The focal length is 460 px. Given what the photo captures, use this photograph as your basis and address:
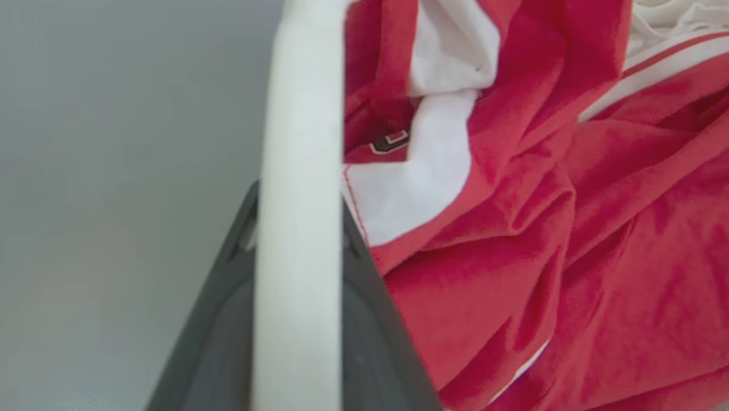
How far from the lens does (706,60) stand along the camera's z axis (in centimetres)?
22.5

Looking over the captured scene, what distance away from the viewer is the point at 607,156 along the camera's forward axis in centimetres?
21.4

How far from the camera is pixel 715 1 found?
0.698 feet

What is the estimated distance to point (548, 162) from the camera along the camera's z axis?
164 millimetres

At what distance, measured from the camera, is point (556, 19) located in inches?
5.97
